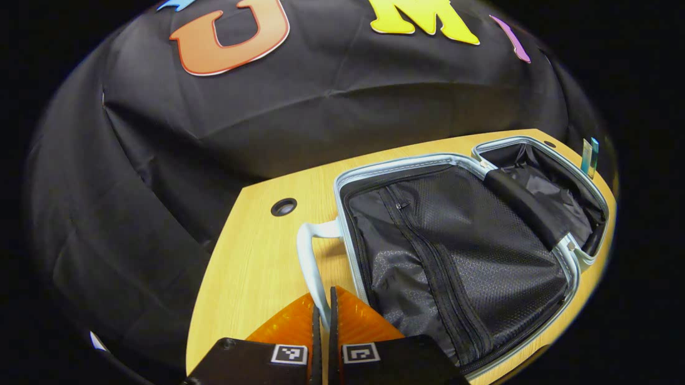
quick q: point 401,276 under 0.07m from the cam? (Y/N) N
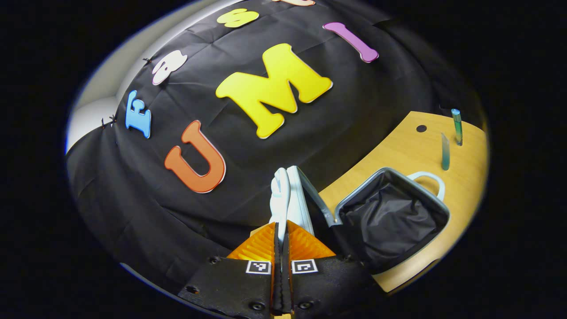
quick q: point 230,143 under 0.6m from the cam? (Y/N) Y
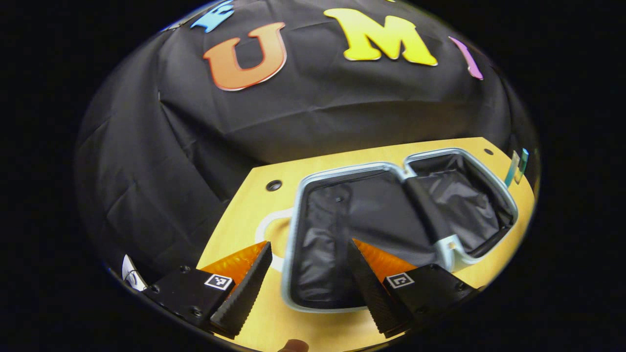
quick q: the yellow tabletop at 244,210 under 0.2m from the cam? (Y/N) N
